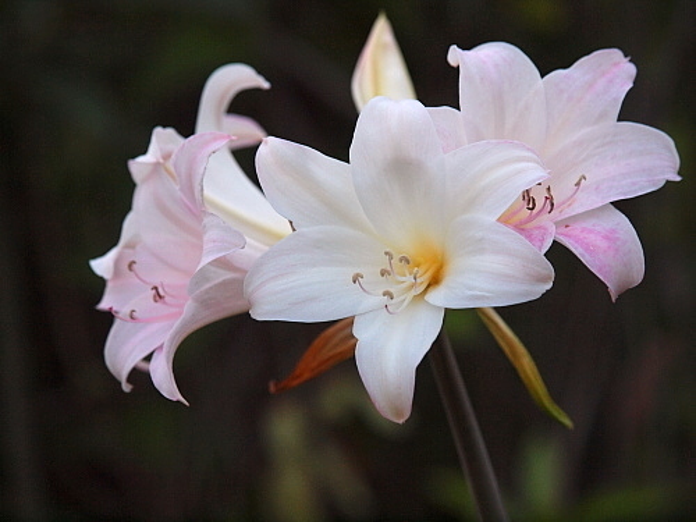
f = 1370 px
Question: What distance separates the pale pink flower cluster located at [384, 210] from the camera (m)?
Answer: 0.393 meters.

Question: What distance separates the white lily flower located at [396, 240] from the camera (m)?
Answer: 0.403 meters.

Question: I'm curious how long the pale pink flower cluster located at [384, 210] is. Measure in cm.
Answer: 16.5 centimeters.

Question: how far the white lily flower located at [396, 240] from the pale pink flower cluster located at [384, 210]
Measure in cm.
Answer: 1.3 centimeters.

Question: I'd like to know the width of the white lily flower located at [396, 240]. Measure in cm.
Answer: 9.0 centimeters.

